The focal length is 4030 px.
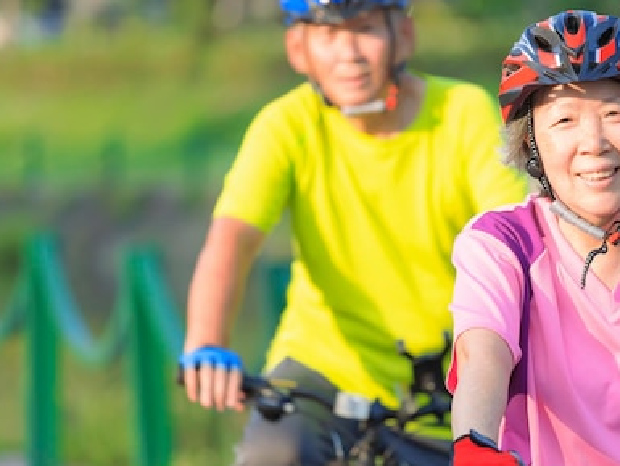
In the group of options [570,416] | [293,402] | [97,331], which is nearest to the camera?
[570,416]

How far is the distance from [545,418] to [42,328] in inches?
494

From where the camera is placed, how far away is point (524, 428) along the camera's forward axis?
7.29 meters

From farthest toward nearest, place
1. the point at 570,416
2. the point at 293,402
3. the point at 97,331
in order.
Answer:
1. the point at 97,331
2. the point at 293,402
3. the point at 570,416

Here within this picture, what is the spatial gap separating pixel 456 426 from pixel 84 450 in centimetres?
1304

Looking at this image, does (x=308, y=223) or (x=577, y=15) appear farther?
(x=308, y=223)

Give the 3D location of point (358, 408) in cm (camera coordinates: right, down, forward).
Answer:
(11, 40, 914)

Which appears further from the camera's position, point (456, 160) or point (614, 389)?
point (456, 160)

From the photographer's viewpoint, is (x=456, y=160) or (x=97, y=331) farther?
(x=97, y=331)

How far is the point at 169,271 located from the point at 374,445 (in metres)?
53.1

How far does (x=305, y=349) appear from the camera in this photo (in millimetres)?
10109

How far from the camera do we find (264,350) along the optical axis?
1609 centimetres

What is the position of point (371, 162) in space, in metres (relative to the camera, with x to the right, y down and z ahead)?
(0.15, -0.18, 10.12)

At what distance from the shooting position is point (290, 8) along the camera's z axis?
10353 millimetres

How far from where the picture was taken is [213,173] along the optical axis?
243ft

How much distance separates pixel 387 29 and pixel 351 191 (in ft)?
1.47

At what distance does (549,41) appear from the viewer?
7.24 metres

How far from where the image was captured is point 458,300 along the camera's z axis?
722 centimetres

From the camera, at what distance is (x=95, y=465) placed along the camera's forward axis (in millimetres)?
19452

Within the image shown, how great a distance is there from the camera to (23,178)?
7080 cm

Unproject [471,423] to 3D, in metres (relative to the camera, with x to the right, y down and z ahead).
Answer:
(0.27, 0.32, 6.77)

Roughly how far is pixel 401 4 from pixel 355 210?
0.64 metres

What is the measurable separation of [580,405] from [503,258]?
1.04 feet
